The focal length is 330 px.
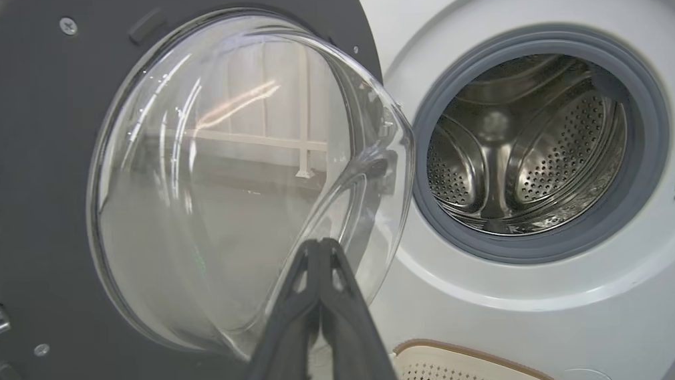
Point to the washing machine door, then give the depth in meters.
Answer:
(3,159), 0.126 meters

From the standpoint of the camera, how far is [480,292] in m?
0.536

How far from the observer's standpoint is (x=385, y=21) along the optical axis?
415 mm

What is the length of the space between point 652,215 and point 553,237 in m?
0.119

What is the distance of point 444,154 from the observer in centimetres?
78.4

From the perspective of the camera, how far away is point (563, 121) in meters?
0.667

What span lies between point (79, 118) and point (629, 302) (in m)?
0.645

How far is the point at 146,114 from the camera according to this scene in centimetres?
16.4

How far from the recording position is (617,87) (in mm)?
397

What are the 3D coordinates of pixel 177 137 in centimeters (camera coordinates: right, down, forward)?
(-8.6, -2.8, 17.5)

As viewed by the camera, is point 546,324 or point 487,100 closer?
point 546,324

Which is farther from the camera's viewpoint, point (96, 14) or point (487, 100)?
point (487, 100)

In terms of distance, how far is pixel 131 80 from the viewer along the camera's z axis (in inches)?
6.21

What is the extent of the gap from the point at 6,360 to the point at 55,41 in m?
0.143

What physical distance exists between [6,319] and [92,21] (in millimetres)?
139

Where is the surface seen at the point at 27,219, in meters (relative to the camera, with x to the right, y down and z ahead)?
(-0.137, 0.013, 0.137)

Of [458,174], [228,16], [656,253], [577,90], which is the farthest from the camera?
[458,174]

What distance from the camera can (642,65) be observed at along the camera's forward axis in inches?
14.66
